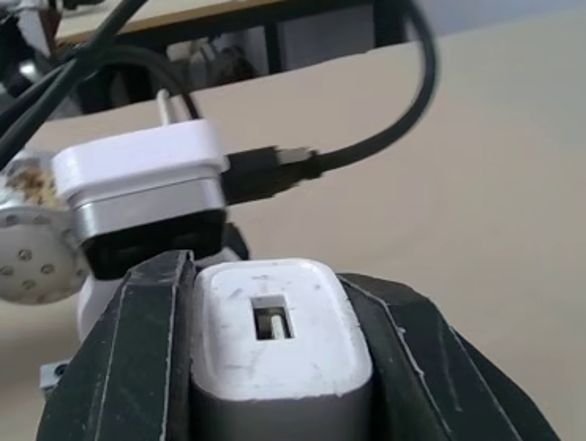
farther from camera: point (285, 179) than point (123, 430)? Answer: yep
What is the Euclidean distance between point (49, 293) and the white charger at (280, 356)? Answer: 22.6 cm
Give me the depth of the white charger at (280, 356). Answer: 7.6 cm
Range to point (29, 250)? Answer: 25.6 cm
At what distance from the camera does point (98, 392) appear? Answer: 6.1 cm
